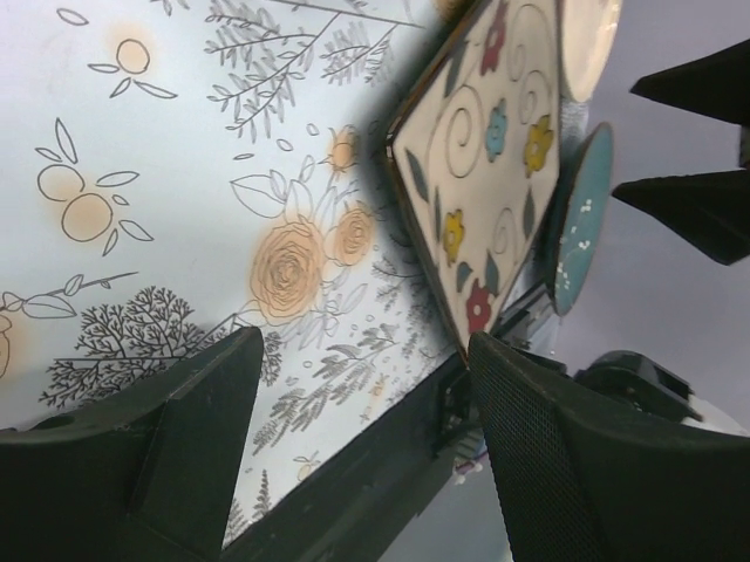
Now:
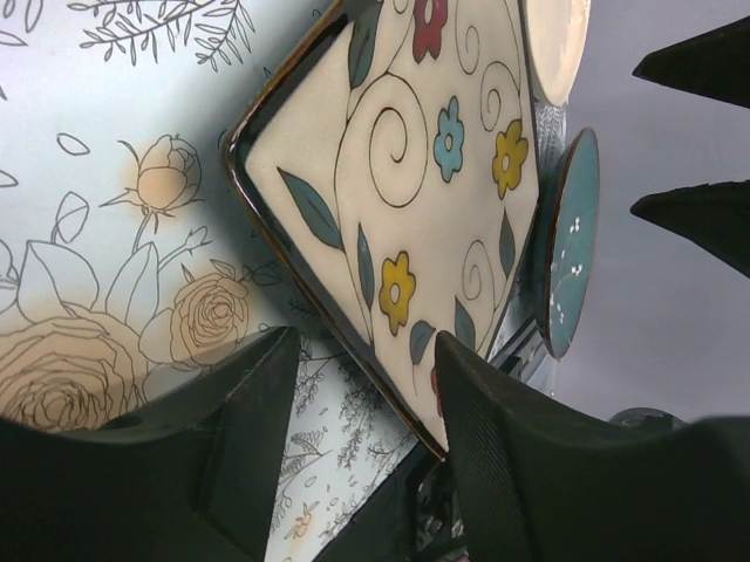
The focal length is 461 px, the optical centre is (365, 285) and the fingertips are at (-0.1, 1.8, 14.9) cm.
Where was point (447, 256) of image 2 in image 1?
[485, 217]
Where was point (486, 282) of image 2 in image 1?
[510, 242]
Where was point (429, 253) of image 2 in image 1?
[474, 213]
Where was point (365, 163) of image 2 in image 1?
[444, 146]
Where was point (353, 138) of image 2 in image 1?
[440, 130]
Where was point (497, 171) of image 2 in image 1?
[527, 155]
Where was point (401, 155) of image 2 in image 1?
[465, 141]
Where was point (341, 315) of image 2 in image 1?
[425, 245]
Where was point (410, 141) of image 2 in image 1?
[472, 131]
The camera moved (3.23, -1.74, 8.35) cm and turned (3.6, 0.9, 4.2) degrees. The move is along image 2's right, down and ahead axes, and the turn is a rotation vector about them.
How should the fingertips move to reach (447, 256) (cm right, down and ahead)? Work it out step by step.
Match in image 1: (485, 217)
Lens distortion: small
Corrected for the turn = (485, 217) rotated by (-3.6, -0.9, -4.2) degrees = (472, 238)
Shift in x = 472 - 447 = 25 px
Pixels from centre = 472 - 365 = 107 px
Depth = (focal length * move right - pixels from centre * move ahead) / shift = (461 * 3.23 - 107 * 8.35) / 25 = (1489.03 - 893.45) / 25 = 595.58 / 25 = 23.8 cm
Right of the camera = (x - centre x) * depth / focal length = (447 - 365) * 23.8 / 461 = 4.2 cm
Down from the camera = (y - centre y) * depth / focal length = (256 - 285) * 23.8 / 461 = -1.5 cm
From the fingertips = (right, down, depth) - fingertips = (4.2, -1.5, 23.8) - (-0.1, 1.8, 14.9) = (4.3, -3.3, 8.9) cm
Between the fingers? no
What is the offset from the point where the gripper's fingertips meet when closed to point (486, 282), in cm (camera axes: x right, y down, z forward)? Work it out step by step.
Match in image 1: (510, 242)
Lens distortion: small
Corrected for the turn = (510, 242) rotated by (-3.6, -0.9, -4.2) degrees = (499, 261)
Shift in y = 261 - 282 = -21 px
Pixels from centre = 261 - 285 = -24 px
Depth = (focal length * move down - pixels from centre * move ahead) / shift = (461 * (-1.74) - (-24) * 8.35) / (-21) = (-802.14 - (-200.4)) / (-21) = -601.74 / (-21) = 28.7 cm
Right of the camera = (x - centre x) * depth / focal length = (486 - 365) * 28.7 / 461 = 7.5 cm
Down from the camera = (y - centre y) * depth / focal length = (282 - 285) * 28.7 / 461 = -0.2 cm
From the fingertips = (right, down, depth) - fingertips = (7.5, -0.2, 28.7) - (-0.1, 1.8, 14.9) = (7.6, -2.0, 13.8) cm
Between the fingers? no
